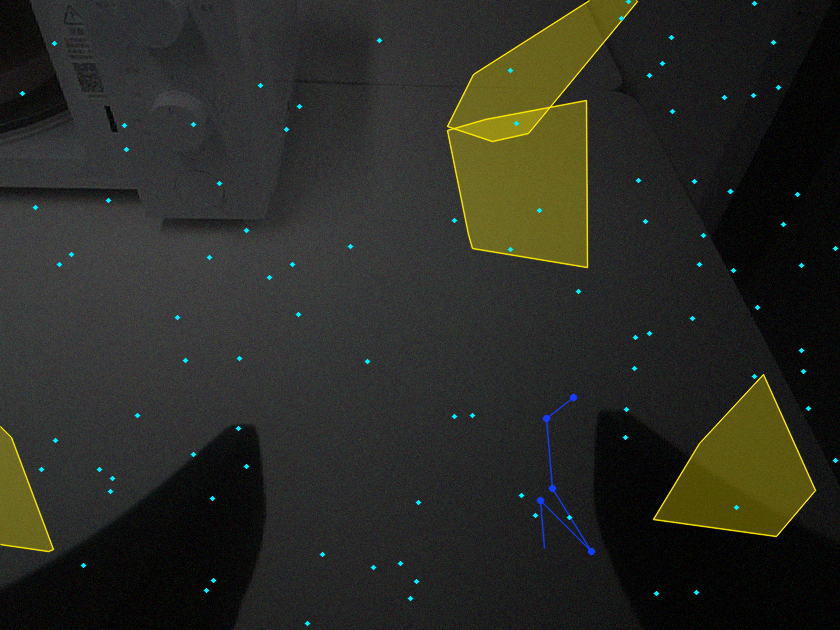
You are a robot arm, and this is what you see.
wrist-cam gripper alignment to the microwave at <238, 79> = left 110 millimeters, up 48 millimeters
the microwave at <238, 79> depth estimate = 426 millimeters
